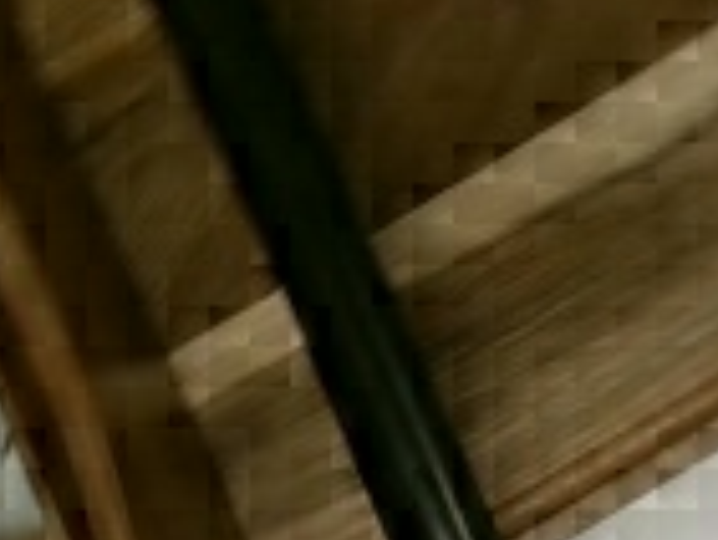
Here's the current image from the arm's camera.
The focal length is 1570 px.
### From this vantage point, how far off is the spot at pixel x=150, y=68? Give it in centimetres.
About 41.0 centimetres.

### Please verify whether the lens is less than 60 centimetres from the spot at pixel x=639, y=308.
Yes.

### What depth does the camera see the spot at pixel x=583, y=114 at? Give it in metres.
About 0.397 metres.

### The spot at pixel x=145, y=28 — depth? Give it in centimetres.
About 41.2 centimetres.

